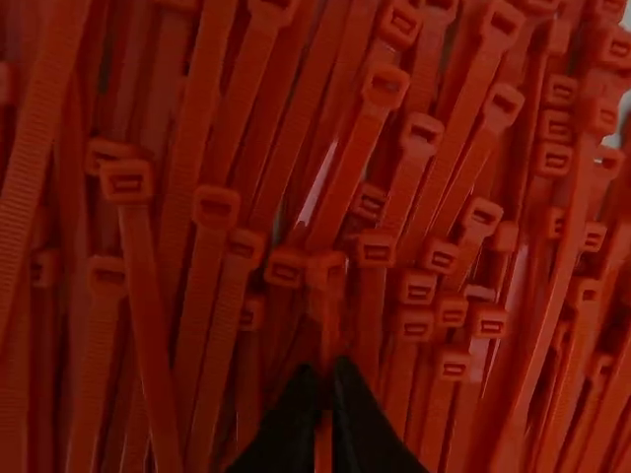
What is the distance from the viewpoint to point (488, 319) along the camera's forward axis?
0.10m

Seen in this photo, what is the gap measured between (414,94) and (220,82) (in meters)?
0.04

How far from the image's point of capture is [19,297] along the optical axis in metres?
0.08

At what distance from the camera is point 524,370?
3.89 inches

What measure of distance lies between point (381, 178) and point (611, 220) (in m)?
0.07

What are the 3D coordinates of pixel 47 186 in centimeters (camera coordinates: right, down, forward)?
(-5.5, -1.1, 7.6)

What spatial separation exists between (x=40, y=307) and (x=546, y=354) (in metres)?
0.12

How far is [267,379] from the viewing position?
3.64 inches

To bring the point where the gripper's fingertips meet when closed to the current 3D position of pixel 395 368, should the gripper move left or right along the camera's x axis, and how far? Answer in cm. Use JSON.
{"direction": "right", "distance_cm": 1.7}

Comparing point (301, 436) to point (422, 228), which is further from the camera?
point (422, 228)

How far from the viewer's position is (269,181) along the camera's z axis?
0.09 meters

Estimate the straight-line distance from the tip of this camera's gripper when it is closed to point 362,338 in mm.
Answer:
14

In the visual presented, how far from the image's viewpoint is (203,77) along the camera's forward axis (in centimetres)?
7.7

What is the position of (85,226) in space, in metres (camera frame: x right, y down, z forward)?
(-0.049, -0.003, 0.079)

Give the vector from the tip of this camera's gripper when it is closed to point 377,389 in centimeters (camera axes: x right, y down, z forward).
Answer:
(1.3, 0.3, 0.1)

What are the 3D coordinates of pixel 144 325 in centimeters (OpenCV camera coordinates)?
(-3.9, 1.8, 8.3)

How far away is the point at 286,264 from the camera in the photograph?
0.09m

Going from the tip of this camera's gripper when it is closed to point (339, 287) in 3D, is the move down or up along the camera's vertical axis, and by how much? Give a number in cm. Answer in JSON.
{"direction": "up", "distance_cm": 2.4}

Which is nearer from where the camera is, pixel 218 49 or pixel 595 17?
pixel 218 49

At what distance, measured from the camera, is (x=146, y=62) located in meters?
0.08

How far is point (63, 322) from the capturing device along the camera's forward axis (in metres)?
0.08

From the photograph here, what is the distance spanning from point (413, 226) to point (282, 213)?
0.03m

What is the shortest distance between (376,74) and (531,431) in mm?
104

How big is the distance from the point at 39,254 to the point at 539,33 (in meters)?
0.12

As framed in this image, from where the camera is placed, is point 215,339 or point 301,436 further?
point 215,339
